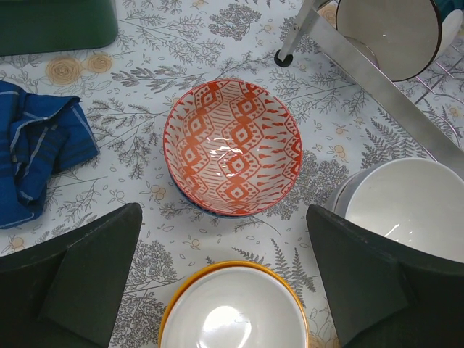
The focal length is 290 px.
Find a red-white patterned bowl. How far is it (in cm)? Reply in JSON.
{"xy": [233, 141], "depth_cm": 28.2}
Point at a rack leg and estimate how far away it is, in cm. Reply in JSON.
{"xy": [284, 56], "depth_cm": 34.9}
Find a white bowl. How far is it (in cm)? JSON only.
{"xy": [234, 304], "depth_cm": 26.0}
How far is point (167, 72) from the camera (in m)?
0.343
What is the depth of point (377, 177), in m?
0.255
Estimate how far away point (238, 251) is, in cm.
30.0
